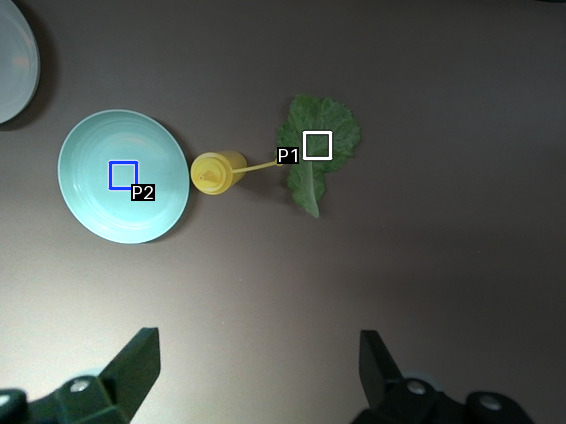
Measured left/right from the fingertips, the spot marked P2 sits 234 mm to the left.
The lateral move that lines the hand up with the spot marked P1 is 59 mm to the right.
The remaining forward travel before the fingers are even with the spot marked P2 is 372 mm.
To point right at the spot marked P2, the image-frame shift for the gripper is up.
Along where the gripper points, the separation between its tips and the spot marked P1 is 341 mm.
